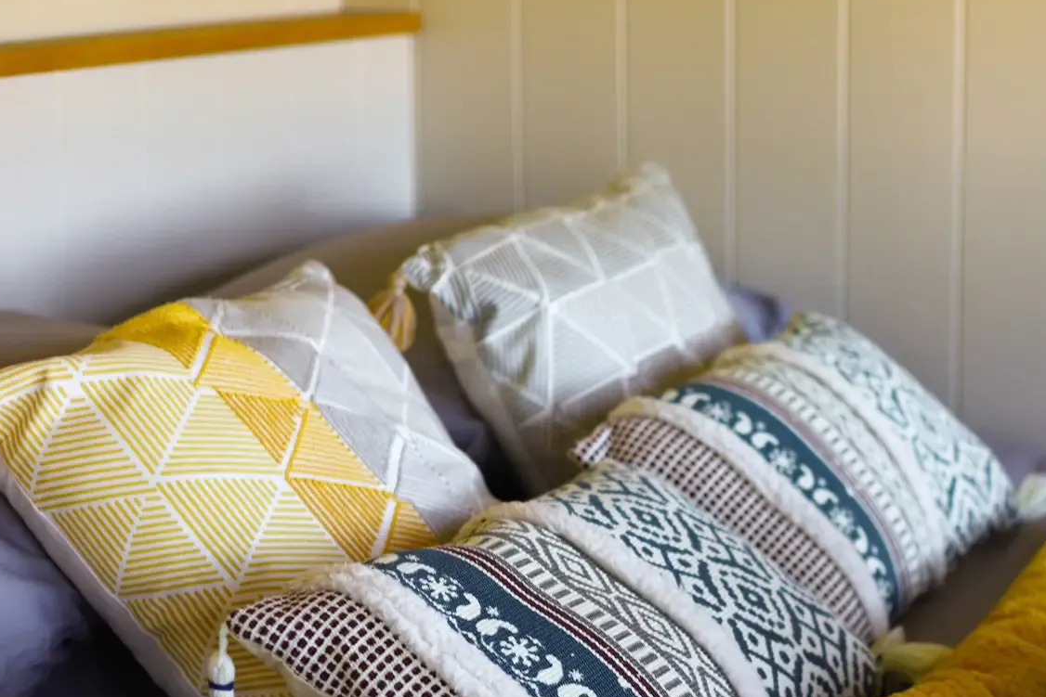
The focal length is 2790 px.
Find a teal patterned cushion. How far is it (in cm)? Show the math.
Position in the image: (821, 467)
Endpoints: (630, 401), (995, 530)
Size in the image = √((995 - 630)² + (530 - 401)²) = 387 px
Physical size ≈ 31.8 cm
Depth = focal length · physical size / size in the image = 2790 · 31.8 / 387 = 229.3 cm
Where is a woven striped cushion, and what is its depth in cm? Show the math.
Position in the image: (568, 677)
Endpoints: (293, 688), (871, 666)
Size in the image = √((871 - 293)² + (688 - 666)²) = 578 px
Physical size ≈ 38.6 cm
Depth = focal length · physical size / size in the image = 2790 · 38.6 / 578 = 186.3 cm
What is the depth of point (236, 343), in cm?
205.0
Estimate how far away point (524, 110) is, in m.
3.011
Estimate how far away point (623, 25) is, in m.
2.933
